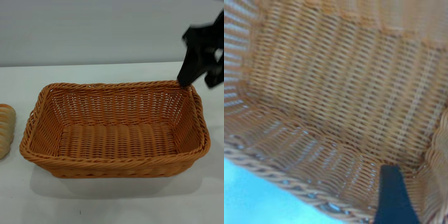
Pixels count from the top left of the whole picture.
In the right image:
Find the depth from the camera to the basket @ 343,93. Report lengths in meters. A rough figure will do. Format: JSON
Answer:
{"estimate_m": 0.30}
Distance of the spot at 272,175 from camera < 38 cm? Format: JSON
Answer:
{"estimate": true}
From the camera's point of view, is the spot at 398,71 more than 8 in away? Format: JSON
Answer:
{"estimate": true}
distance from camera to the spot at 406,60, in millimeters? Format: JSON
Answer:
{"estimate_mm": 281}
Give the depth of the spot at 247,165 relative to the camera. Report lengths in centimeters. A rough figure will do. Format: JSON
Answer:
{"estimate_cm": 25}
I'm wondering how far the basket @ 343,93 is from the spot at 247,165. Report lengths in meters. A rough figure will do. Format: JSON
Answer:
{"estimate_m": 0.12}
